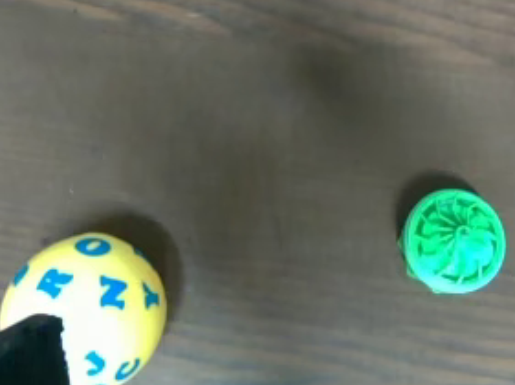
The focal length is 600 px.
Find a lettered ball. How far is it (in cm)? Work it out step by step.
Pixel: (87, 283)
Edges: (33, 256), (147, 359)
Span in the image = √((147 − 33)² + (359 − 256)²) = 154 px
Actual span ≈ 6.3 cm
Depth = focal length × actual span ÷ span in the image = 600 × 6.3 ÷ 154 = 24.5 cm
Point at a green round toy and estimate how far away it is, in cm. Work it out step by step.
Pixel: (453, 230)
Edges: (400, 241), (504, 241)
Span in the image = 504 − 400 = 104 px
Actual span ≈ 5.3 cm
Depth = focal length × actual span ÷ span in the image = 600 × 5.3 ÷ 104 = 30.6 cm
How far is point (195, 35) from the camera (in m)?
0.345
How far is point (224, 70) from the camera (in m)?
0.340
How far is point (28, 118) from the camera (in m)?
0.315
